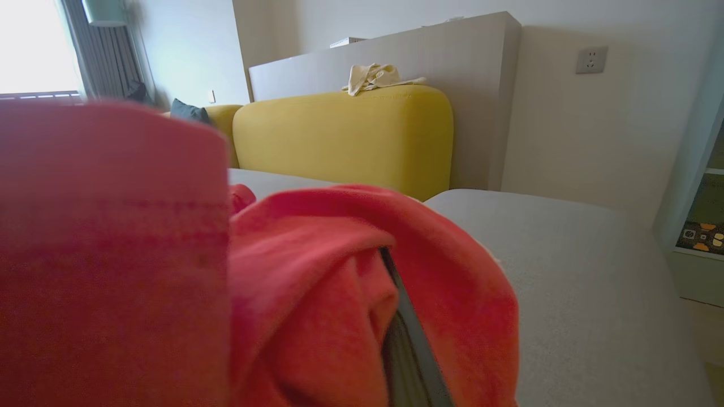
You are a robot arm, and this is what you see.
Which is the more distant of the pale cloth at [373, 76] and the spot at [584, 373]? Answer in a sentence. Looking at the pale cloth at [373, 76] and the spot at [584, 373], the one further back is the pale cloth at [373, 76].
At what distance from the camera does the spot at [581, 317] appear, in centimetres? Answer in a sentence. Measured from the camera, the spot at [581, 317] is 32.5 centimetres away.
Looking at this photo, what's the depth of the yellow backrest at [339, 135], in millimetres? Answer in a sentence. The range from the camera to the yellow backrest at [339, 135] is 1023 millimetres.
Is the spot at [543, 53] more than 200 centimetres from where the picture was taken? No.
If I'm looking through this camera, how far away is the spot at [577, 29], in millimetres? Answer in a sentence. In this image, the depth of the spot at [577, 29] is roughly 1014 millimetres.
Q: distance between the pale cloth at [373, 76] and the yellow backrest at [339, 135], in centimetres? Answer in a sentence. Measured point to point, the pale cloth at [373, 76] and the yellow backrest at [339, 135] are 24.3 centimetres apart.
